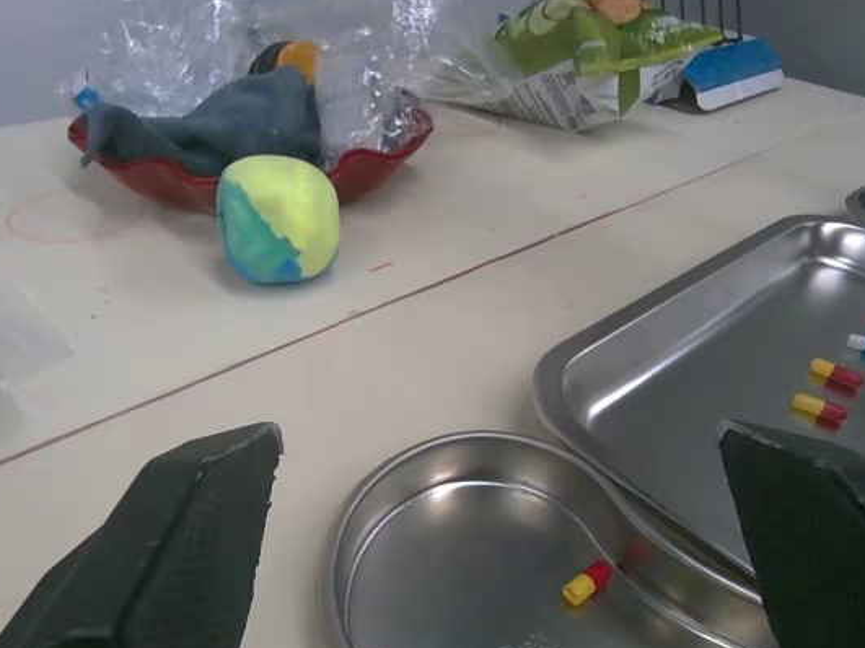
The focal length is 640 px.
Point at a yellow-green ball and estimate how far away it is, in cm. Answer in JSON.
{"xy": [277, 204], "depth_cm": 31.8}
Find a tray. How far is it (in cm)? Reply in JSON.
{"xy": [715, 347], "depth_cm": 33.3}
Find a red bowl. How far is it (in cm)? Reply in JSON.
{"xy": [158, 179], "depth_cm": 37.6}
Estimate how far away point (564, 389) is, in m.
0.269
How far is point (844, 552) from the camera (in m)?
0.071
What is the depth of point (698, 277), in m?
0.345
